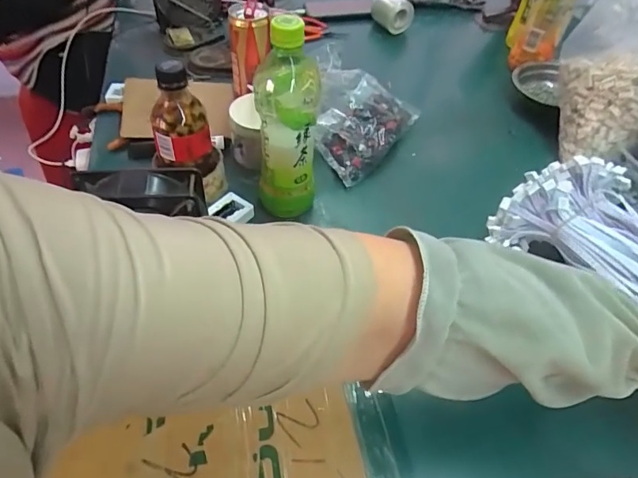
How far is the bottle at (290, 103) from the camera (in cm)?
47.8
